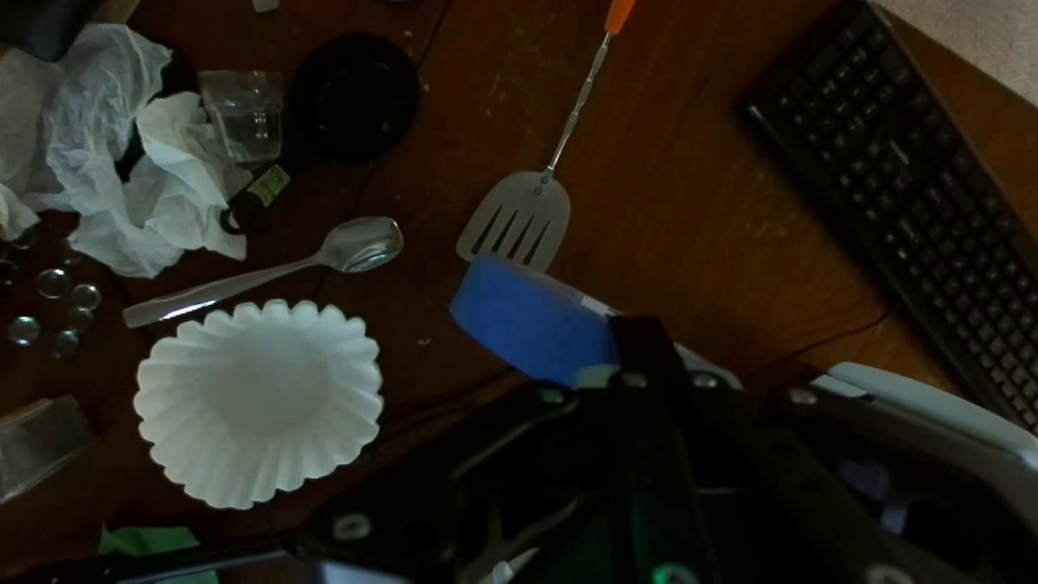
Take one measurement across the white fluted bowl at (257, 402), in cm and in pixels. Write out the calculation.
Actual span ~ 12.9 cm
Edges: (229, 314), (298, 487)
Apparent span = sqrt((298 - 229)**2 + (487 - 314)**2) = 186 px
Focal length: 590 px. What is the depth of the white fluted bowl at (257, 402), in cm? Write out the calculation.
Depth = focal length * actual span / apparent span = 590 * 12.9 / 186 = 40.9 cm
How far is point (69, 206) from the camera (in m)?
0.40
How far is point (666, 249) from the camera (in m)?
0.49
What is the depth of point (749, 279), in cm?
50.7
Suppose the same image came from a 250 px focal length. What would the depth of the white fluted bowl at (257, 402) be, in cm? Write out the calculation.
Depth = focal length * actual span / apparent span = 250 * 12.9 / 186 = 17.3 cm
